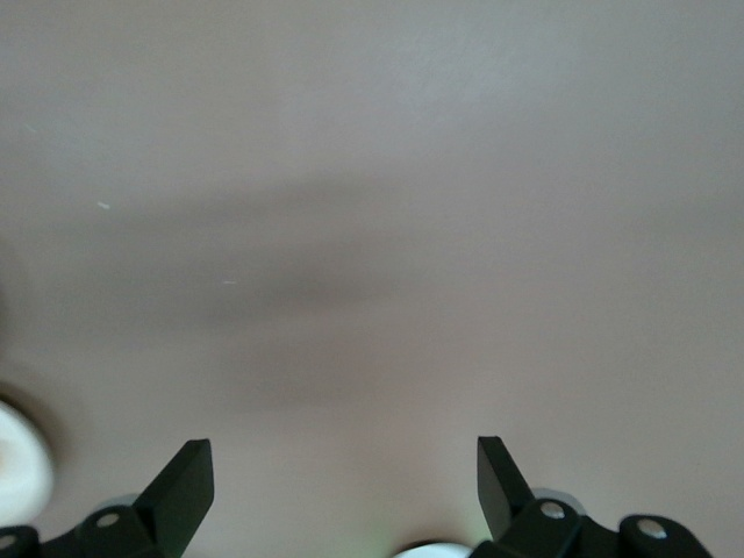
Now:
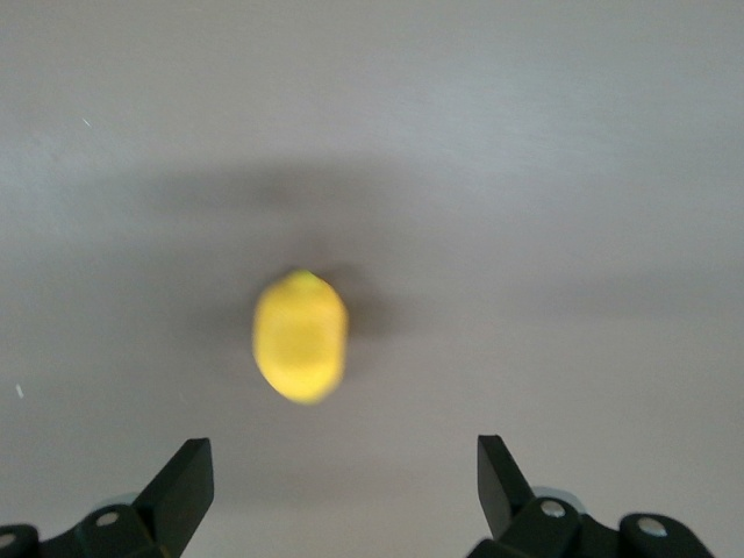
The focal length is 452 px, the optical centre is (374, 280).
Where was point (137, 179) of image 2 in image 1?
[174, 23]
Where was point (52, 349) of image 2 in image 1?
[129, 168]
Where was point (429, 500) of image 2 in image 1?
[415, 256]
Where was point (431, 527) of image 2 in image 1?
[419, 279]
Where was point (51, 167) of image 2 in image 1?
[112, 22]
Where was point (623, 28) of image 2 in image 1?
out of view
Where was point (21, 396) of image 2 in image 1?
[111, 209]
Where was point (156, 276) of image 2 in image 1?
[196, 99]
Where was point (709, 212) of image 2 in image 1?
out of view
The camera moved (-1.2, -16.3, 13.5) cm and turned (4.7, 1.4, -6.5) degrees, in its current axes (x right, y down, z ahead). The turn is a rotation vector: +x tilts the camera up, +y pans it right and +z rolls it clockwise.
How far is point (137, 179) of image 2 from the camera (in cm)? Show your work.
Match in image 1: (174, 23)
Lens distortion: small
Corrected for the turn = (174, 23) rotated by (-4.7, -1.4, 6.5) degrees = (197, 47)
Parallax in y = 47 − 179 = -132 px
Pixels from centre = 47 − 280 = -233 px
Depth = (focal length × move down − pixels from centre × move ahead) / parallax = (452 × (-16.3) − (-233) × 13.5) / (-132) = (-7367.6 − (-3145.5)) / (-132) = -4222.1 / (-132) = 32.0 cm
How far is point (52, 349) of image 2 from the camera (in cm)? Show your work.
Match in image 1: (129, 168)
Lens distortion: small
Corrected for the turn = (129, 168) rotated by (-4.7, -1.4, 6.5) degrees = (132, 178)
Parallax in y = 178 − 349 = -171 px
Pixels from centre = 178 − 280 = -102 px
Depth = (focal length × move down − pixels from centre × move ahead) / parallax = (452 × (-16.3) − (-102) × 13.5) / (-171) = (-7367.6 − (-1377)) / (-171) = -5990.6 / (-171) = 35.0 cm
